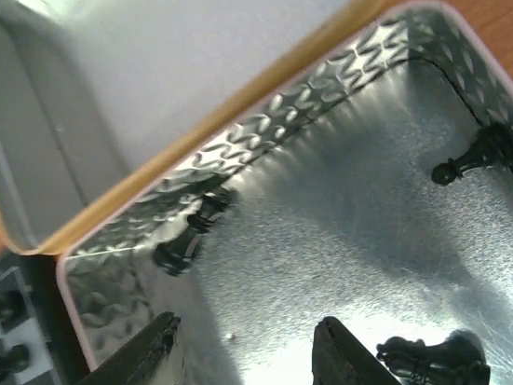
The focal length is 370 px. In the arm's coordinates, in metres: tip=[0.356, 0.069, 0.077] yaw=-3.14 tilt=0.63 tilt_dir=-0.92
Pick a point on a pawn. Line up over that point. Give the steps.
Pawn: pixel (175, 254)
Spot straight below the gripper: (316, 281)
Offset right in the picture ≈ -0.065 m
Offset up in the picture ≈ 0.010 m
Picture right, in the arm's axes = (cos(yaw), sin(yaw)) = (cos(-3.14), sin(-3.14)) = (-1.000, -0.002)
Picture up, in the arm's axes = (-sin(yaw), cos(yaw)) = (0.002, -1.000)
Move = offset right · picture right + offset up · picture up = -0.065 · (-1.000, -0.002) + 0.010 · (0.002, -1.000) = (0.065, -0.010) m
Target = tip + move = (0.356, 0.069) + (0.065, -0.010) = (0.421, 0.059) m
Distance to move = √(0.065² + (-0.010)²) = 0.066 m
Lined up to begin with (within 0.02 m)? 0.066 ≥ 0.02, so no
